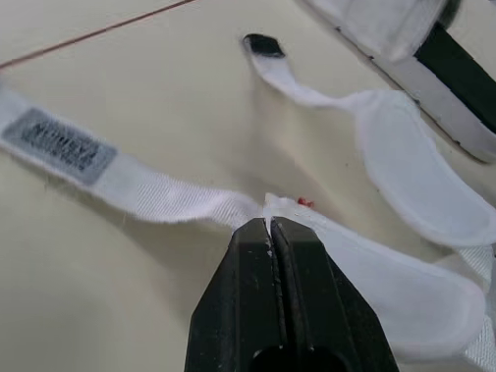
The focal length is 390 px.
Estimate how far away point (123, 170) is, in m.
0.15
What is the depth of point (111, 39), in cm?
19.3
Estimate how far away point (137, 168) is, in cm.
15.3
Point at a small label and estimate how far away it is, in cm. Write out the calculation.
Position in the image: (56, 143)
Endpoints: (14, 122), (104, 168)
Apparent size = sqrt((104 - 14)**2 + (168 - 122)**2) = 101 px
Actual size ~ 3.9 cm
Distance = focal length * actual size / apparent size = 390 * 3.9 / 101 = 15.1 cm
